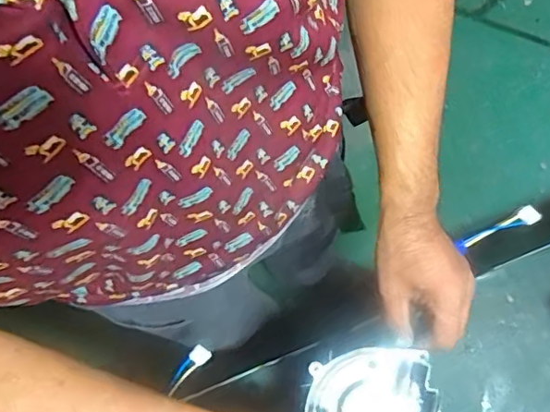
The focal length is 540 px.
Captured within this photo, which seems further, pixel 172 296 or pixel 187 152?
pixel 172 296

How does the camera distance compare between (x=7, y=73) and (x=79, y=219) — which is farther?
(x=79, y=219)

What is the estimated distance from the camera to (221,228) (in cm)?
37.7

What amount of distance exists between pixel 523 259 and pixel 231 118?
0.52m

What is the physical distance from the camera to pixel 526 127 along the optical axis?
4.828ft

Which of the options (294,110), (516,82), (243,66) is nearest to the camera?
(243,66)

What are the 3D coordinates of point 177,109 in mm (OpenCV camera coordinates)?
(-46, -47, 273)

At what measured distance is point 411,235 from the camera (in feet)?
1.51

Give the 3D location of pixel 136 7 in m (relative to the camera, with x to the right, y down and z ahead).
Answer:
(-0.052, -0.076, 0.222)

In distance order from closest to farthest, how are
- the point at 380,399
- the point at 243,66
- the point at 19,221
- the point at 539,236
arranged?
the point at 19,221, the point at 243,66, the point at 380,399, the point at 539,236

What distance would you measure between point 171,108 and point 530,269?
22.27 inches

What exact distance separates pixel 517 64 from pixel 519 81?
0.06m

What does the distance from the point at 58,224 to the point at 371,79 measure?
27.2cm

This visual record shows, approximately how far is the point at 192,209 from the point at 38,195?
0.11 meters

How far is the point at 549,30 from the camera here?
154.5 cm

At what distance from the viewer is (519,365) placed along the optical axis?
0.63 metres

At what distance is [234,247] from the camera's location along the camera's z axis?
40.9 cm

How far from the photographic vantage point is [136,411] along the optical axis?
390mm

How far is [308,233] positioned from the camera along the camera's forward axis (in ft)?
2.76

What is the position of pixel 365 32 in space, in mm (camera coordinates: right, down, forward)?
(72, -136, 421)

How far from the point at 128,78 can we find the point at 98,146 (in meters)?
0.03

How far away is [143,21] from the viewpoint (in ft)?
0.75

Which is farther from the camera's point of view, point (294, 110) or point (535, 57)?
point (535, 57)
